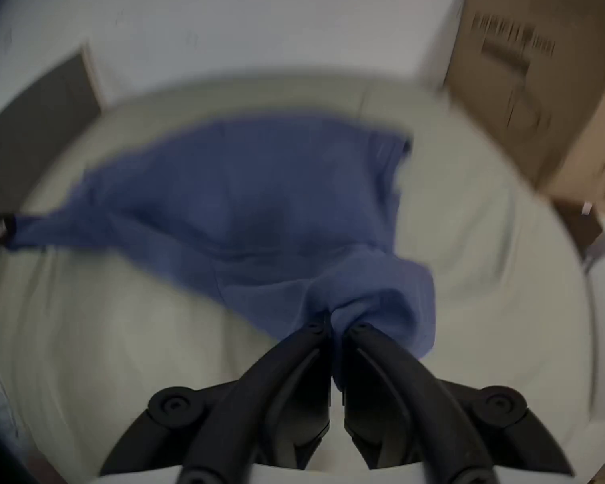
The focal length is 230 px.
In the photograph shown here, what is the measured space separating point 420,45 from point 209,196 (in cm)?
81.4

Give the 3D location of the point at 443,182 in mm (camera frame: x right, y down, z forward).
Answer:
(179, -74, 243)

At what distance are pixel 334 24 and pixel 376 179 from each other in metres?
0.656

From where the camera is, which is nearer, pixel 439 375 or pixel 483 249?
pixel 439 375

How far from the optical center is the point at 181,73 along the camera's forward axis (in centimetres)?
54.6

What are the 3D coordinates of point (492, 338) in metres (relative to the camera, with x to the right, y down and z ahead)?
(0.166, 0.094, 0.145)

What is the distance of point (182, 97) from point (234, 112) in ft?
0.694

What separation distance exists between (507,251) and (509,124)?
14.65 inches

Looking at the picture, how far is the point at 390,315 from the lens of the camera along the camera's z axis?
0.329ft

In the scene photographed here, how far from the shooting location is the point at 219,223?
202 mm

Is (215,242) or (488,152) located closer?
(215,242)

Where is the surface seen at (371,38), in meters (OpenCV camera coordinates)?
(0.201, -0.654, 0.507)

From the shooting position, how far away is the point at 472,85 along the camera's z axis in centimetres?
41.3

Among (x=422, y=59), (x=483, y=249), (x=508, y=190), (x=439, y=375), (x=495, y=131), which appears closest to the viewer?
(x=439, y=375)

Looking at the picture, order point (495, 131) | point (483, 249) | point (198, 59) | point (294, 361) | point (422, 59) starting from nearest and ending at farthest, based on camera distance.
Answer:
1. point (294, 361)
2. point (483, 249)
3. point (495, 131)
4. point (422, 59)
5. point (198, 59)

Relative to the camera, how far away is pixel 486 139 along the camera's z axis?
0.303 meters

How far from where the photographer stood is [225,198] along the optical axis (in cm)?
21.0

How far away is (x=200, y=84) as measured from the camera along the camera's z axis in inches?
17.92

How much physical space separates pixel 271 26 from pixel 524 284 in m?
0.894

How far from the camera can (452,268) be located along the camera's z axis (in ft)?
0.604

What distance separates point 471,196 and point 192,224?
325 millimetres

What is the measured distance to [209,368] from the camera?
15.3 centimetres

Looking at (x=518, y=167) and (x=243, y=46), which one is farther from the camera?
(x=243, y=46)
